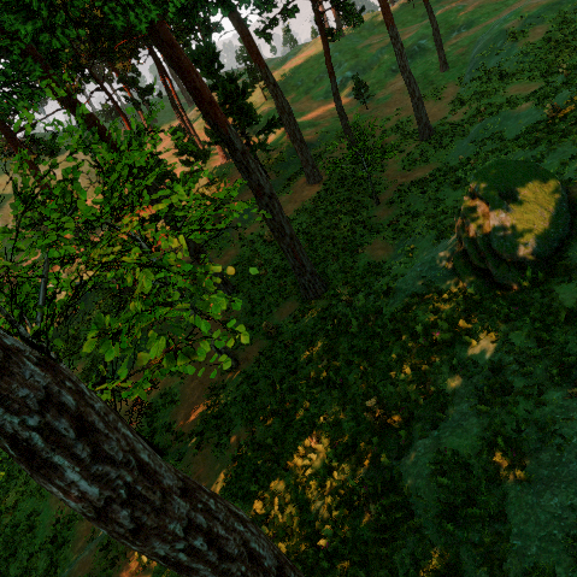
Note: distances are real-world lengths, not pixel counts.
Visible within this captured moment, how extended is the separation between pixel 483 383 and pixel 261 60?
24.0 m

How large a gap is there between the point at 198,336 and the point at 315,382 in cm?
980

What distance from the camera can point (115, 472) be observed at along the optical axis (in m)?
4.08

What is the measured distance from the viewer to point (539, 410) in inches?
287

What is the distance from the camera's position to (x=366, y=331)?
13169mm

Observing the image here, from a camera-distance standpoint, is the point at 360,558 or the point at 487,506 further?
the point at 360,558

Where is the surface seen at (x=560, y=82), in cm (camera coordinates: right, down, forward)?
(1485, -1123, 1910)

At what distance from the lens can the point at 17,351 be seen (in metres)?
3.72

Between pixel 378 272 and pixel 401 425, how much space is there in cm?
918

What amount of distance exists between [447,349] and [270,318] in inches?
412

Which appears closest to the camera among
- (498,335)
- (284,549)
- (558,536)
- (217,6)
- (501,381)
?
(558,536)

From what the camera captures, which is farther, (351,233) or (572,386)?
(351,233)

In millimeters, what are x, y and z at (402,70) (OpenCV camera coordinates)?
(7587, -14422, 23761)

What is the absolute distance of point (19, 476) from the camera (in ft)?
70.0

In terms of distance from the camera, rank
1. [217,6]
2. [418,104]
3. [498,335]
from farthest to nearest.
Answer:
[418,104] > [217,6] > [498,335]

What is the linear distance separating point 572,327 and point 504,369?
164 cm

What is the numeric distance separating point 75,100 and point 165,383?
13439 mm

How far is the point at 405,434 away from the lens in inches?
372

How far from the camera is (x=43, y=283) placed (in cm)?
905

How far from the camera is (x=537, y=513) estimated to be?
637 centimetres

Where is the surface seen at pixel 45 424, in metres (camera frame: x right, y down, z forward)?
(-2.15, 1.19, 3.71)

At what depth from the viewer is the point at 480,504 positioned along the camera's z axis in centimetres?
724

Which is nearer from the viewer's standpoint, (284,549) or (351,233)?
(284,549)
